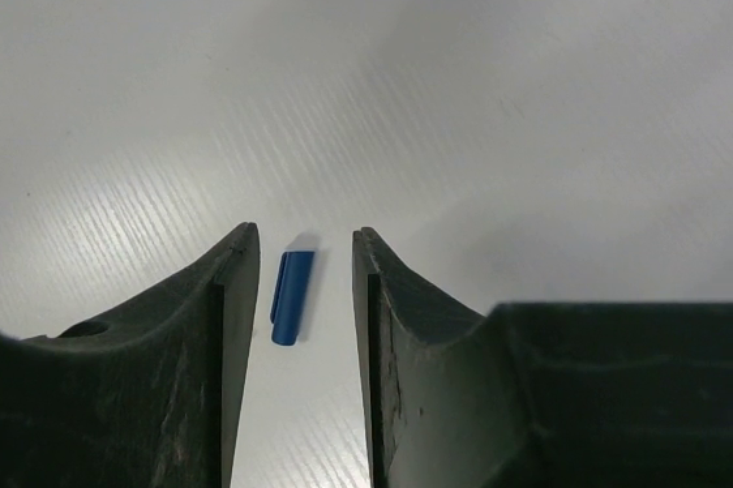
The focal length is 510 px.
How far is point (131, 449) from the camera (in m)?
0.06
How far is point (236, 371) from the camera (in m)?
0.13
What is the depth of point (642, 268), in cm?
19.9
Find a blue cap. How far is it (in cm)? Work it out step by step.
Position in the image: (296, 262)
Edges: (280, 343), (298, 251)
Apparent size = √((298 - 280)² + (343 - 251)²) = 94 px
Real size ≈ 4.0 cm
Distance from the camera = focal length · real size / apparent size = 510 · 4.0 / 94 = 21.7 cm
